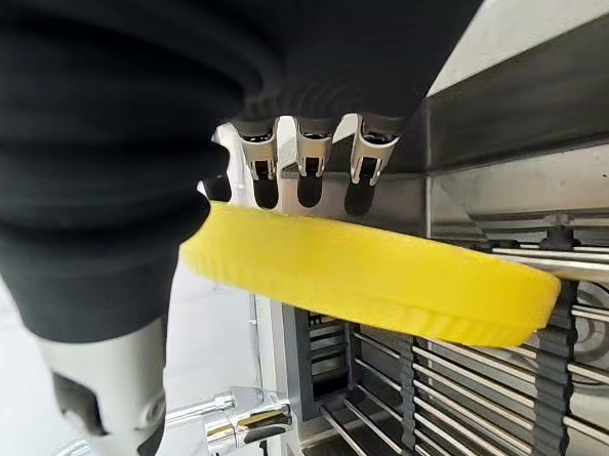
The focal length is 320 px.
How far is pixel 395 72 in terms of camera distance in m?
0.078

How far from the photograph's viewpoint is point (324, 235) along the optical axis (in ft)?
0.378

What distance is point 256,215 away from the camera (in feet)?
0.412

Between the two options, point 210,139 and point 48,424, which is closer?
point 210,139

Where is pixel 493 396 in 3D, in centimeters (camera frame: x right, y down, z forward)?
(15.4, 13.8, 26.9)

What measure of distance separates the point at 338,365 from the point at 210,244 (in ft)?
1.062

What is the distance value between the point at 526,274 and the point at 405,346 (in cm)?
24.5

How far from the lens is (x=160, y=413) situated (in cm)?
7.4

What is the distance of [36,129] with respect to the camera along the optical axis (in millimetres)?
38

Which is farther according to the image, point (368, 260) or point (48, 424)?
point (48, 424)

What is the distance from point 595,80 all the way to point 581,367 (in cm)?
15.6

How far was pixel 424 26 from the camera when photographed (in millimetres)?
64

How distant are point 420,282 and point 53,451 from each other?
594 mm

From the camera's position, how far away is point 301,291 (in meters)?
0.119

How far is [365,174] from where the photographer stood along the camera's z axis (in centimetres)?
15.0

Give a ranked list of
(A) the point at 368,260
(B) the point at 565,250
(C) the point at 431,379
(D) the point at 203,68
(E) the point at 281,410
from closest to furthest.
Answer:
(D) the point at 203,68 → (A) the point at 368,260 → (B) the point at 565,250 → (C) the point at 431,379 → (E) the point at 281,410

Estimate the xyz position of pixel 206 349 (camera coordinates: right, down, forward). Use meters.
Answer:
(-0.156, 0.194, 0.496)

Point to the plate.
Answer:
(380,277)
